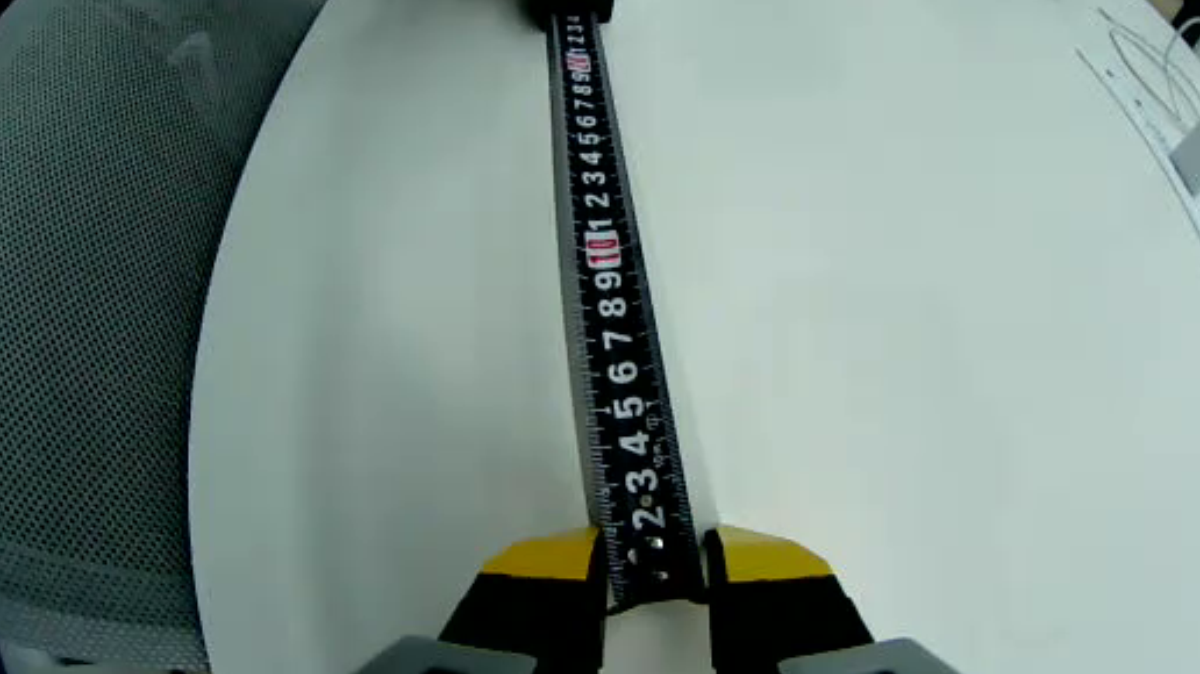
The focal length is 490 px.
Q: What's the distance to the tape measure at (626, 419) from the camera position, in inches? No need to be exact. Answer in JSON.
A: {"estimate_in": 5}
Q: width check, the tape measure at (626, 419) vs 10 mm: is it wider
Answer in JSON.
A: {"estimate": true}
